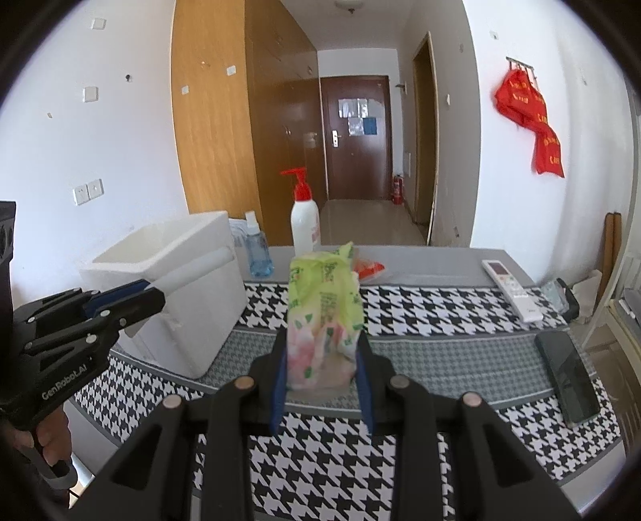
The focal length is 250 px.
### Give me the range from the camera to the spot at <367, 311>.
14.1 inches

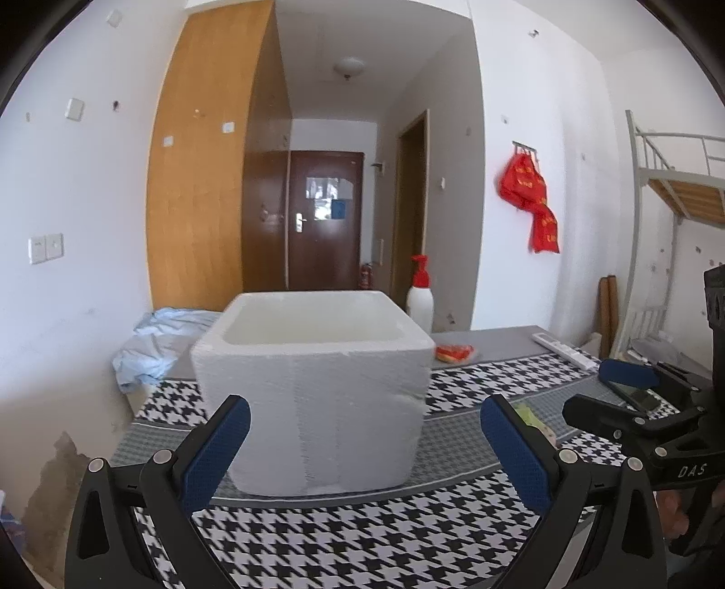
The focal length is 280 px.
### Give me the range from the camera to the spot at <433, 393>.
16.4 inches

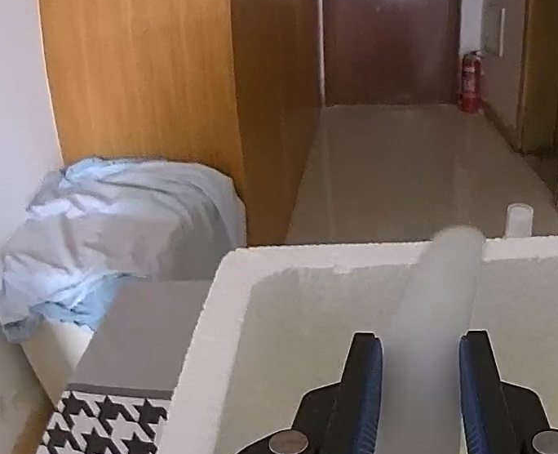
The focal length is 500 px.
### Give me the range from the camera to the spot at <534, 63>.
93.0 inches

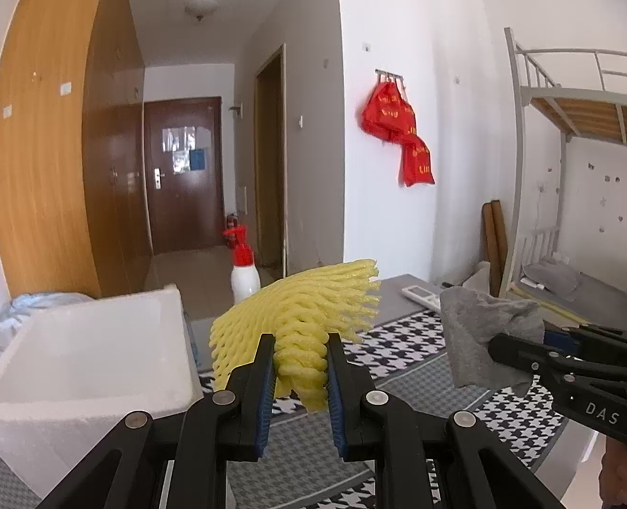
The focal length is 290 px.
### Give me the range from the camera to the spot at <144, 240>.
110.4 inches

